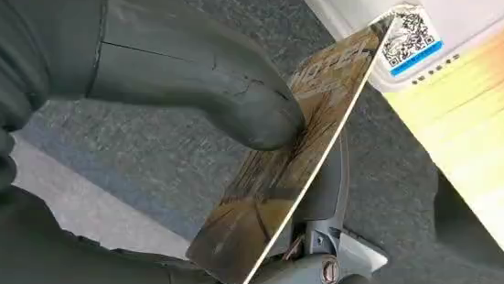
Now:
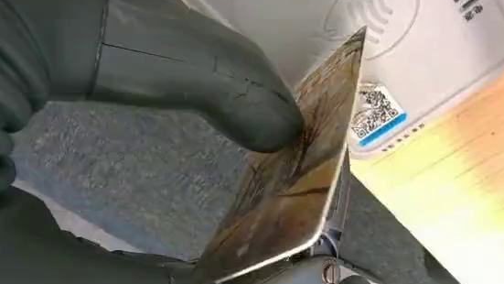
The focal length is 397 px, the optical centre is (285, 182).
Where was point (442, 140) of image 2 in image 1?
[487, 69]
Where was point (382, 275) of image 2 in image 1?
[385, 245]
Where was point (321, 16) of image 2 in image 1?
out of view
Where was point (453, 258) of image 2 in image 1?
[483, 203]
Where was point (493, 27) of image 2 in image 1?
out of view
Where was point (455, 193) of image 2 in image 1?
[495, 131]
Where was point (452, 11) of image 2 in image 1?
out of view
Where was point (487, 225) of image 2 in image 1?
out of view
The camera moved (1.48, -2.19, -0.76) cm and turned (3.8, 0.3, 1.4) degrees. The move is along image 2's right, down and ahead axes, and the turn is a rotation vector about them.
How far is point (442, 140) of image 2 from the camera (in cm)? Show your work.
Same point in image 1: (487, 69)
Lens distortion: small
Corrected for the turn = (487, 69) rotated by (-3.8, -0.3, -1.4) degrees = (479, 92)
Disparity in y = 92 − 140 = -48 px
Pixels from centre = 92 − 182 = -90 px
Depth = (focal length × move down − pixels from centre × move ahead) / disparity = (397 × (-2.19) − (-90) × (-0.76)) / (-48) = (-869.43 − 68.4) / (-48) = -937.83 / (-48) = 19.5 cm
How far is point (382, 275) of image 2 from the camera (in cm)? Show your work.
Same point in image 1: (385, 245)
Lens distortion: small
Corrected for the turn = (385, 245) rotated by (-3.8, -0.3, -1.4) degrees = (386, 270)
Disparity in y = 270 − 275 = -5 px, too small to triangulate
Estimated depth ≈ 144.5 cm
